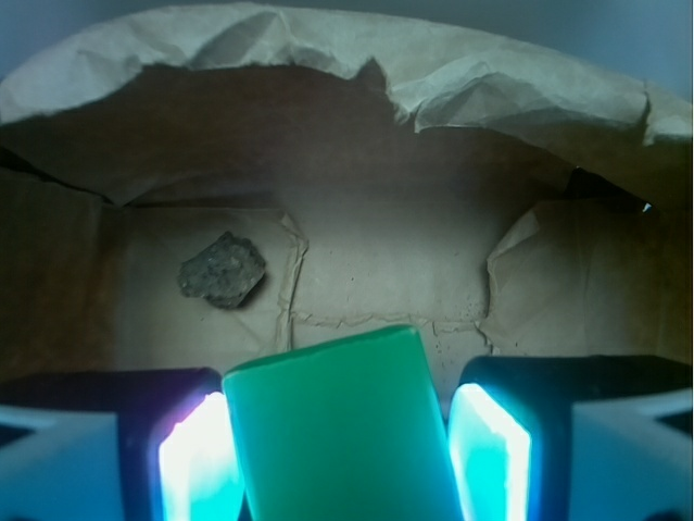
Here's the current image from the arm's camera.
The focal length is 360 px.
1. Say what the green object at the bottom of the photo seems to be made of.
It seems to be made of smooth plastic, though the photo alone doesn't make that certain.
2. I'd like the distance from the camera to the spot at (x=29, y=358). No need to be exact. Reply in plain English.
5 in from the camera.
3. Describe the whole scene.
A gripper holds a green, block-like object at the bottom of the view, with bright bluish light glowing on both sides of it. Behind it is the inside of what looks like a brown paper or cardboard container with a crumpled, torn edge. A small, rough grey-brown lump lies inside, towards the left.
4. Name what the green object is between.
the gripper's two jaws
